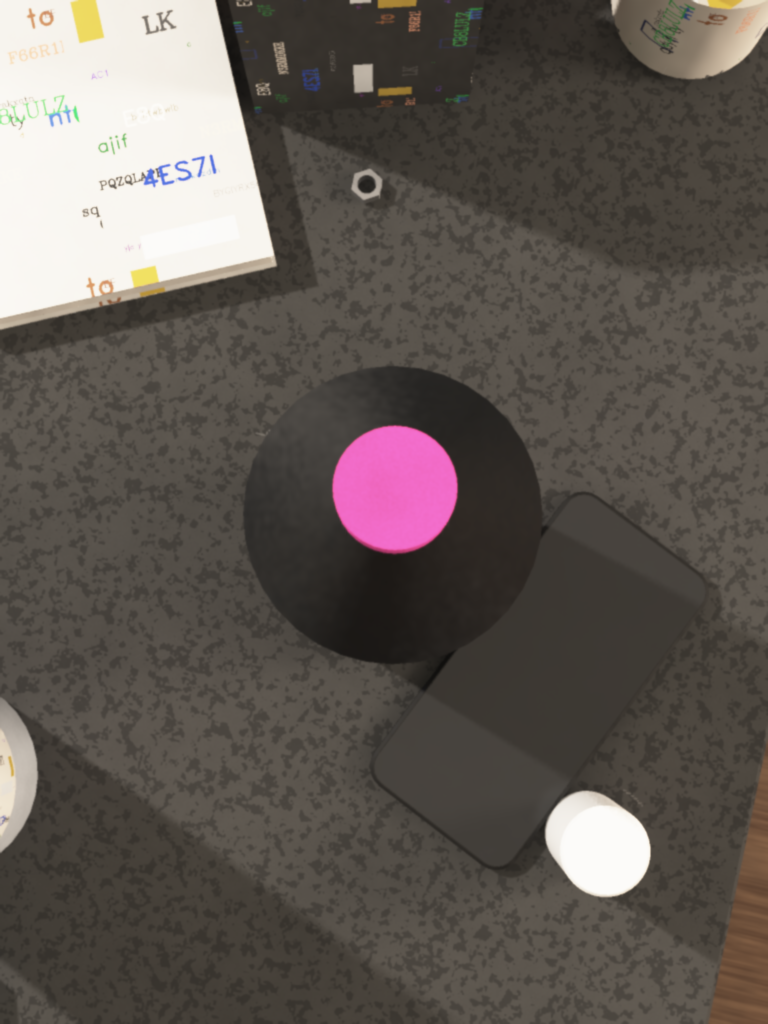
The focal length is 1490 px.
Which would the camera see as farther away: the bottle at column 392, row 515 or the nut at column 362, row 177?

The nut.

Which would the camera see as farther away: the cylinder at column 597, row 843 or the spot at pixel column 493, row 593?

The cylinder at column 597, row 843.

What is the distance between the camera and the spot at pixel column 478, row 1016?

65.4 centimetres.

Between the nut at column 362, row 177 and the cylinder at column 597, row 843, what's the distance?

31.1 centimetres.

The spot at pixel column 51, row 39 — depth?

66.9 centimetres.

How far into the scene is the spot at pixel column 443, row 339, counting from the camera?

67.8 centimetres.

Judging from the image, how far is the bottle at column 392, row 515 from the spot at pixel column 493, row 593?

7.4 centimetres.

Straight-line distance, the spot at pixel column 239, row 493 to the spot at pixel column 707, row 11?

28.5 centimetres.

